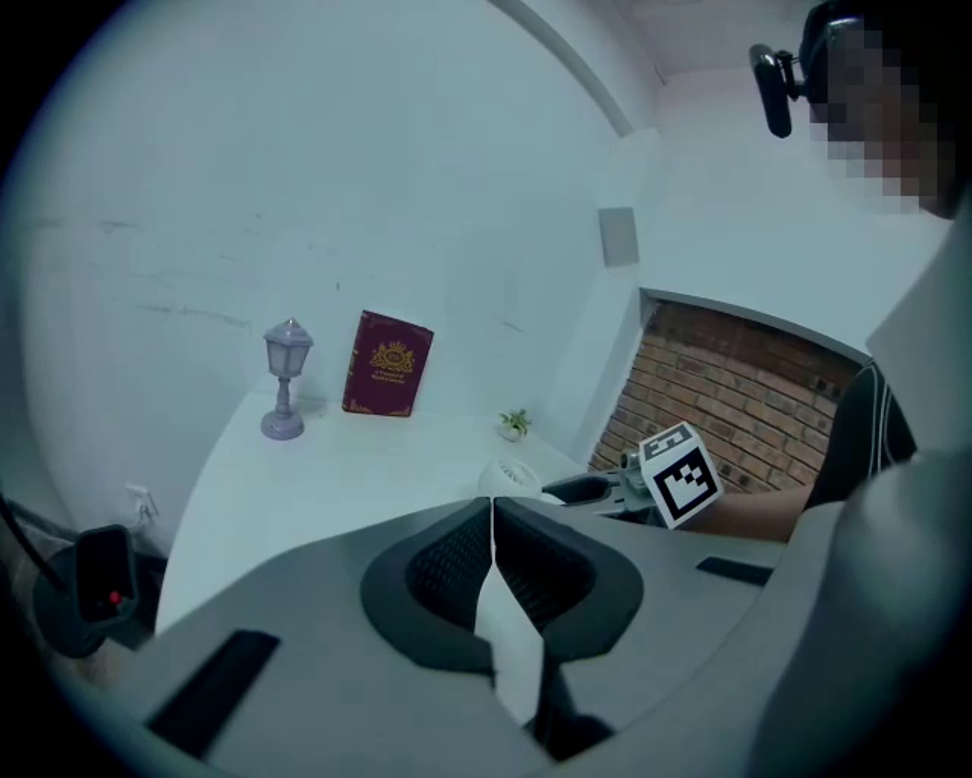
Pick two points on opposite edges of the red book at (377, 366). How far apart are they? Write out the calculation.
True span: about 15.4 cm
Opposite edges: (351, 359), (419, 377)
Span in pixels = sqrt((419 - 351)^2 + (377 - 359)^2) = 70 px
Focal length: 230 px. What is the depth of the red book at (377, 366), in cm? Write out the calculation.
Depth = focal length * true span / span in pixels = 230 * 15.4 / 70 = 50.6 cm
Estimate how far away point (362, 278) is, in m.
0.42
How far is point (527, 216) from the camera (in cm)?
56.4
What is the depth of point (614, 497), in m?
0.21
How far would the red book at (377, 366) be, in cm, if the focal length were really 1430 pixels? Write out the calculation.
Depth = focal length * true span / span in pixels = 1430 * 15.4 / 70 = 314.6 cm
